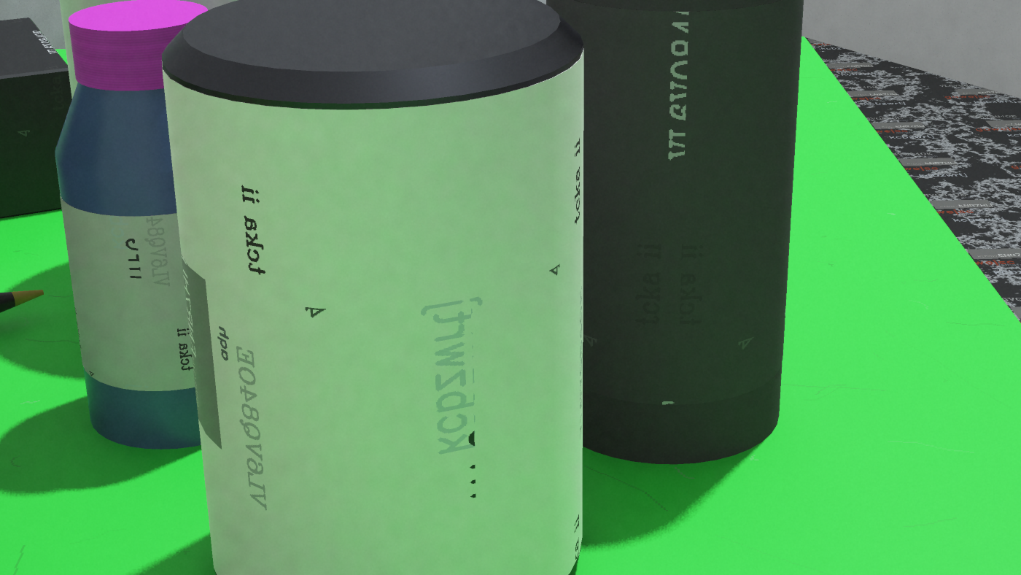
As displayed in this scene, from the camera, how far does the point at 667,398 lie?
347mm

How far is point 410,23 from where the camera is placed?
276 millimetres

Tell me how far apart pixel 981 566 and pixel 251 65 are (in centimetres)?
17.4

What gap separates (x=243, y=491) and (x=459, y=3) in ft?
0.319

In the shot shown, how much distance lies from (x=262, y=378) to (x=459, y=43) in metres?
0.066

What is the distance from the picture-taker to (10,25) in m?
0.553

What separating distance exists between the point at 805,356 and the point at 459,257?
0.556 ft

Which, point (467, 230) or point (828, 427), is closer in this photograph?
point (467, 230)

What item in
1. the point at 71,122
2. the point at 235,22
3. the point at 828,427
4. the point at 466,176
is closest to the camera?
the point at 466,176

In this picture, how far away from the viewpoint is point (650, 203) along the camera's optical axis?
33.0cm

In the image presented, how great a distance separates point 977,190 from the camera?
10.614ft

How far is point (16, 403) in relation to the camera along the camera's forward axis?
1.268 feet

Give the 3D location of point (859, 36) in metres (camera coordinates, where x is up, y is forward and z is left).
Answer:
(0.678, 4.253, -0.941)

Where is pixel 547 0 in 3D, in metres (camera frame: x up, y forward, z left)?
(0.061, 0.338, -0.008)

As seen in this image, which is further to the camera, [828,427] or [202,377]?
[828,427]

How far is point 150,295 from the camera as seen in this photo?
349 millimetres

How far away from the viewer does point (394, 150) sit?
249mm

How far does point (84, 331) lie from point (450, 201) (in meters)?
0.140

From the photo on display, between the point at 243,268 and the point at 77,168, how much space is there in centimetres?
9.6

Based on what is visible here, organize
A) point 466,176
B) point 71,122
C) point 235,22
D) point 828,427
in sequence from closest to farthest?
1. point 466,176
2. point 235,22
3. point 71,122
4. point 828,427

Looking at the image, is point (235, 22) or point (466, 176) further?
point (235, 22)

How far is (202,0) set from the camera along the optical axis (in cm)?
38.2

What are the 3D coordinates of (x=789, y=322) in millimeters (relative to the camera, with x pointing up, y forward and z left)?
(-9, 424, -75)
